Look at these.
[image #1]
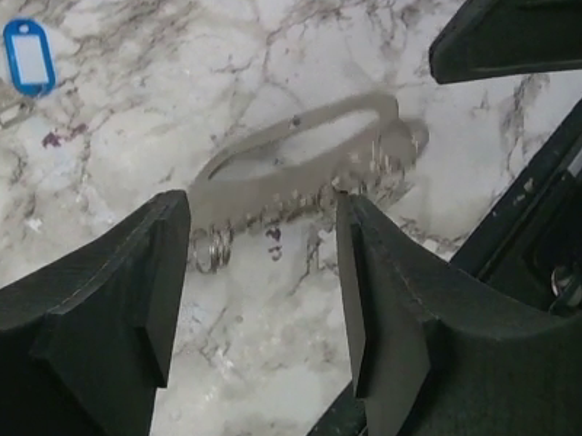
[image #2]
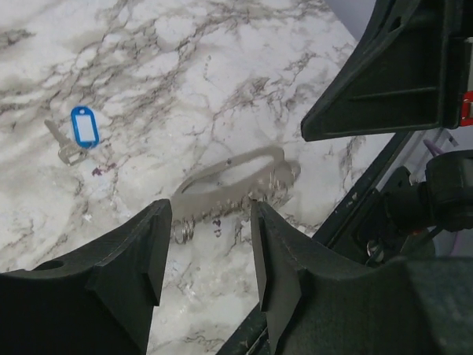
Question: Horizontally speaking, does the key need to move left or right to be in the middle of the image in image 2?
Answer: Right

